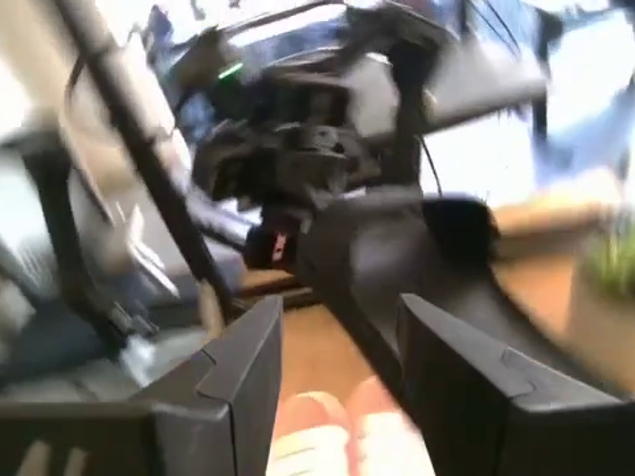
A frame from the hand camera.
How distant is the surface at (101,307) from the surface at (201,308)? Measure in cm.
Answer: About 21 centimeters.
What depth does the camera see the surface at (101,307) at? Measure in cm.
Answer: About 80 centimeters.
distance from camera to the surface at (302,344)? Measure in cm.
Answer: About 74 centimeters.
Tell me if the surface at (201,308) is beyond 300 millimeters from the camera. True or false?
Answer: True.
